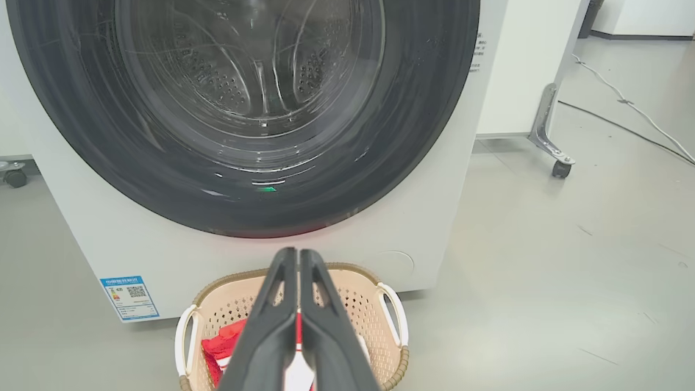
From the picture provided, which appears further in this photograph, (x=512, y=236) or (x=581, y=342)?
(x=512, y=236)

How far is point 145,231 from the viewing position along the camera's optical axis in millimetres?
487

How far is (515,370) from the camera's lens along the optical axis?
1.917ft

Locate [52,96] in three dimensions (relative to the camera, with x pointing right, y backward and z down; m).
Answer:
(-0.301, -0.339, -0.103)

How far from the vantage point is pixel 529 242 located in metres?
0.88

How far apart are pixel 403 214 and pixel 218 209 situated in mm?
277

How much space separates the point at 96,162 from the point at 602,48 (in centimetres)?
346.8

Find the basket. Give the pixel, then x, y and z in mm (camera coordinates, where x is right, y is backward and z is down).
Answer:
[390,353], at (58, -472, 213)

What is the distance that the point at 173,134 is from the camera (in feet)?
1.44

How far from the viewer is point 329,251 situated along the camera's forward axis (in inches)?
22.50

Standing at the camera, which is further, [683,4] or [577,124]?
[683,4]

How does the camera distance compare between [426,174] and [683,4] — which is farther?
[683,4]

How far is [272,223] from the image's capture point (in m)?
0.48

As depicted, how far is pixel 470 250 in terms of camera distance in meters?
0.84

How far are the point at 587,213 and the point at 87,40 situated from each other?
1120mm

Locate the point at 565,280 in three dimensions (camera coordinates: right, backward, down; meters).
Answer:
(0.451, -0.773, 0.178)

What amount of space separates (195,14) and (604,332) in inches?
32.20

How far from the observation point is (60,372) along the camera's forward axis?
0.51m
